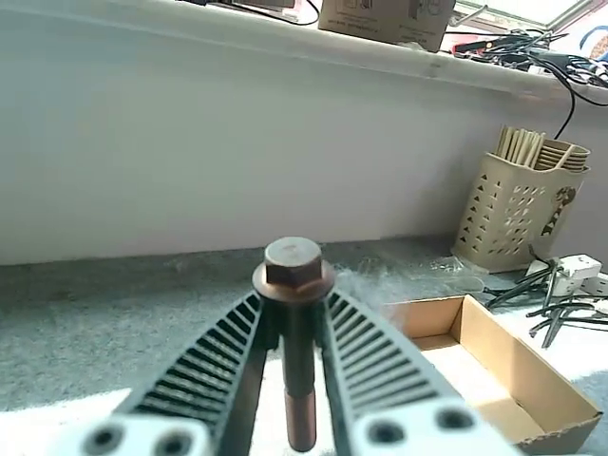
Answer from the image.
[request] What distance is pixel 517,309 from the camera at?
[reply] 511 millimetres
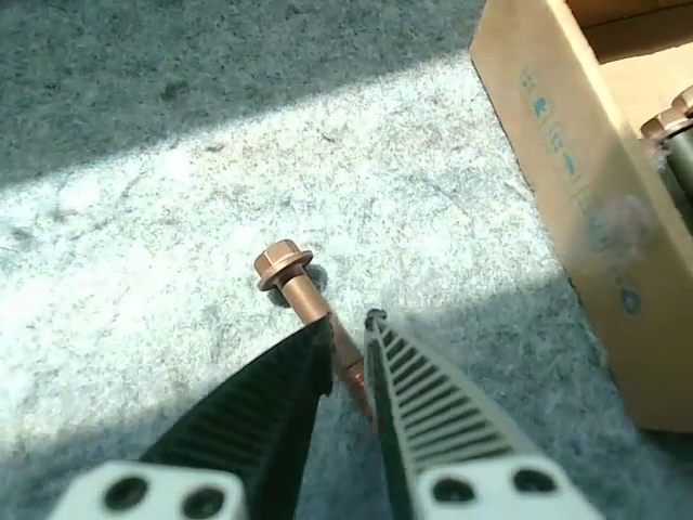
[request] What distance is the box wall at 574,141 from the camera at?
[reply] 150 millimetres
